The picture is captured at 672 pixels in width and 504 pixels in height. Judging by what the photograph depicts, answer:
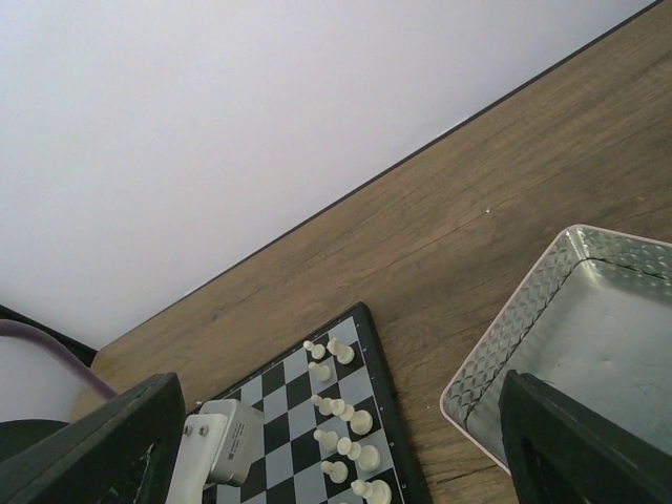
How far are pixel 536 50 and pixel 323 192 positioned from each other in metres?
0.344

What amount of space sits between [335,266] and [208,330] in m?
0.242

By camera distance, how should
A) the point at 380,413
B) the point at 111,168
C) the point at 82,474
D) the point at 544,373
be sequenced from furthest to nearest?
the point at 111,168, the point at 380,413, the point at 544,373, the point at 82,474

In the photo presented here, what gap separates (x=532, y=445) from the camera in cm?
8.1

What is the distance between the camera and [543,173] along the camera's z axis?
41.2 centimetres

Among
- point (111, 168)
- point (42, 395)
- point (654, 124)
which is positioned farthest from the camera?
point (42, 395)

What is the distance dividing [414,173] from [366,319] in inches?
8.95

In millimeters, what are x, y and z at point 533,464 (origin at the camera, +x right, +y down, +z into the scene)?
(40, 43, 81)

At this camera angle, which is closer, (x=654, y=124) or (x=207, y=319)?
(x=654, y=124)

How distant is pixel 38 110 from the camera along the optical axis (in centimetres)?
53.5

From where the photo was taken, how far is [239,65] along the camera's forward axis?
1.680 ft

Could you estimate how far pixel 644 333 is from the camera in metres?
0.275

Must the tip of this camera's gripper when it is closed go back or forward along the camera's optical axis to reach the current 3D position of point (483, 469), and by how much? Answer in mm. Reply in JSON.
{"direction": "forward", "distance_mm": 192}

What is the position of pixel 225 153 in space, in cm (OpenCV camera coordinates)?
(-15.7, -14.2, 59.2)

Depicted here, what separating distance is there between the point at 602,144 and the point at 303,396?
37.9 centimetres

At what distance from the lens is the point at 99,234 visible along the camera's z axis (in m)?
0.679

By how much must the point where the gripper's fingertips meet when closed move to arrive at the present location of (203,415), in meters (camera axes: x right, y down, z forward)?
(-0.077, 0.060, 0.139)

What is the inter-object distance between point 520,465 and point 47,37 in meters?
0.621

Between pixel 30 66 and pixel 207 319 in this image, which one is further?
pixel 207 319

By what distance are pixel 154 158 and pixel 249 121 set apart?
15.3cm

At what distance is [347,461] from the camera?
336 millimetres

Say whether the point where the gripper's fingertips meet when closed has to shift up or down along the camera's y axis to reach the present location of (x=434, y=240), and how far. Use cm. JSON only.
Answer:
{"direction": "up", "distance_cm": 4.6}

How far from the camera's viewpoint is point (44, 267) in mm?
722

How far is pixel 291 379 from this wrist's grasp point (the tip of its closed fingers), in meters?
0.355

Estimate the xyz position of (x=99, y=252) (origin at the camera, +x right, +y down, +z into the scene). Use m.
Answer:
(-0.407, 0.001, 0.705)

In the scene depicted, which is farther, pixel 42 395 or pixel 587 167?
pixel 42 395

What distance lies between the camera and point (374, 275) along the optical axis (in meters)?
0.475
